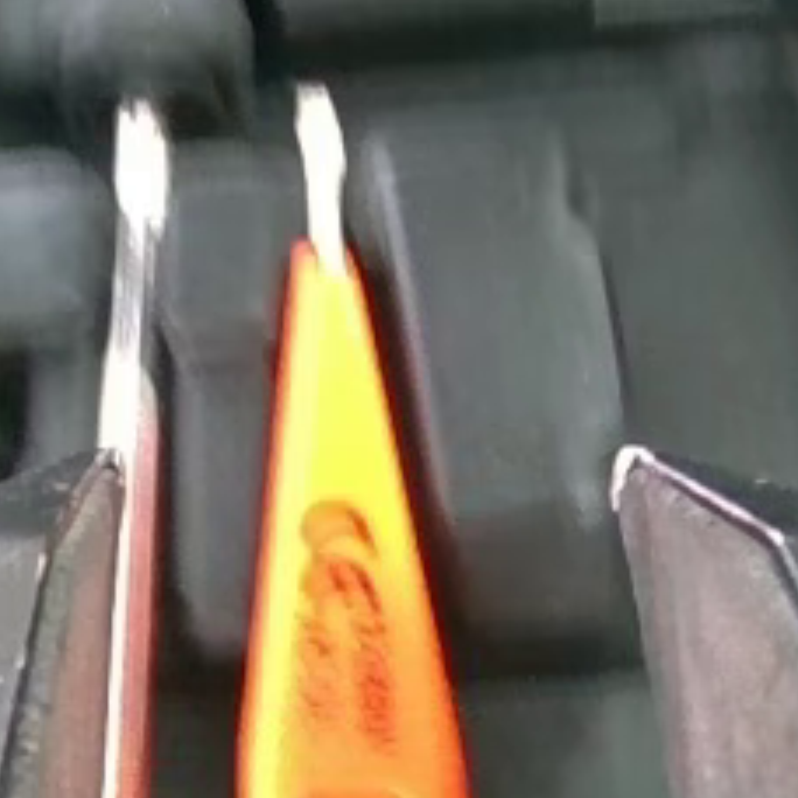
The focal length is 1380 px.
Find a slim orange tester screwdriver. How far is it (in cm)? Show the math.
Location: (334, 778)
Endpoints: (245, 666), (444, 662)
Size in the image = √((444 − 245)² + (666 − 662)²) = 199 px
True size ≈ 1.7 cm
Distance = focal length × true size / size in the image = 1380 × 1.7 / 199 = 11.8 cm
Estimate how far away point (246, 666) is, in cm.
12.0
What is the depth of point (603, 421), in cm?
11.8
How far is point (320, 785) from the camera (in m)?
0.110
